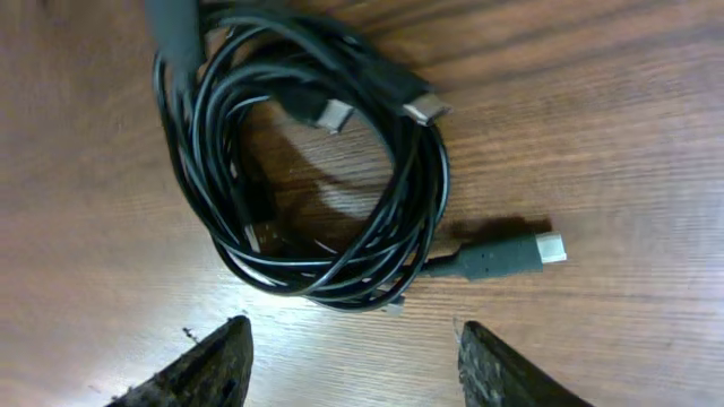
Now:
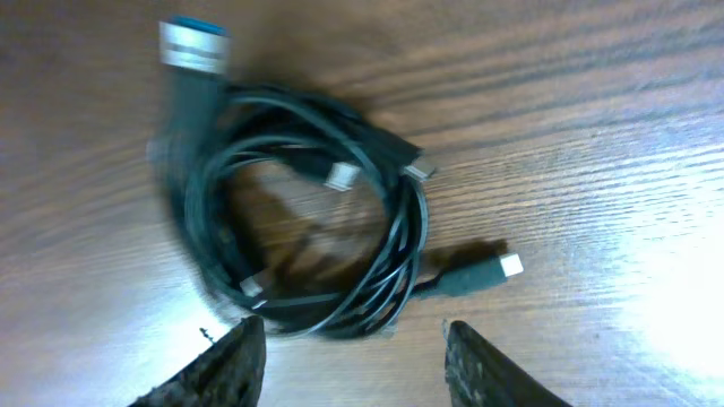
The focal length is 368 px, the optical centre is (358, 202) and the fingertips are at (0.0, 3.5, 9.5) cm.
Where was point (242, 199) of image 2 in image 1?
[254, 143]
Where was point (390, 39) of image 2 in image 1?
out of view
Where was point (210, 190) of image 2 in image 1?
[214, 130]
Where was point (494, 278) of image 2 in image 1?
[528, 262]
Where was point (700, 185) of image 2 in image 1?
out of view
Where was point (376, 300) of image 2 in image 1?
[382, 268]
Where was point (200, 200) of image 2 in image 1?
[196, 139]
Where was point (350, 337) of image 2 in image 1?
[352, 305]
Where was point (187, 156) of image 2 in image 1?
[180, 88]
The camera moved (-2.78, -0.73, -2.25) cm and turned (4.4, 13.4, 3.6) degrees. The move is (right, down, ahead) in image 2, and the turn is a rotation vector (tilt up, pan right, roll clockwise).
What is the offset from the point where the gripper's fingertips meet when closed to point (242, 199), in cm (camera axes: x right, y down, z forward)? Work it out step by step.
In image 1: (254, 143)
Lens distortion: small
Corrected for the turn = (254, 143) rotated by (-4.4, -13.4, -3.6) degrees = (151, 177)
Parallax in x = 151 − 242 = -91 px
Pixels from centre = 151 − 358 = -207 px
Depth = (focal length × move right − pixels from centre × move ahead) / parallax = (368 × (-2.78) − (-207) × (-2.25)) / (-91) = (-1023.04 − 465.75) / (-91) = -1488.79 / (-91) = 16.4 cm
Right of the camera = (x − centre x) × depth / focal length = (242 − 358) × 16.4 / 368 = -5.2 cm
Down from the camera = (y − centre y) × depth / focal length = (199 − 202) × 16.4 / 368 = -0.1 cm
Offset = (right, down, depth) − fingertips = (-5.2, -0.1, 16.4) − (0.0, 3.5, 9.5) = (-5.2, -3.6, 6.9) cm
If I closed now, would that point be between the fingertips? no
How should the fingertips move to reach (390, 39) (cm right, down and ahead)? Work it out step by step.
In image 1: out of view, so can't triangulate
Estimated depth ≈ 12.6 cm
Right of the camera = (x − centre x) × depth / focal length = (390 − 358) × 12.6 / 368 = 1.1 cm
Down from the camera = (y − centre y) × depth / focal length = (39 − 202) × 12.6 / 368 = -5.6 cm
Offset = (right, down, depth) − fingertips = (1.1, -5.6, 12.6) − (0.0, 3.5, 9.5) = (1.1, -9.1, 3.1) cm
If I closed now, would that point be between the fingertips? no
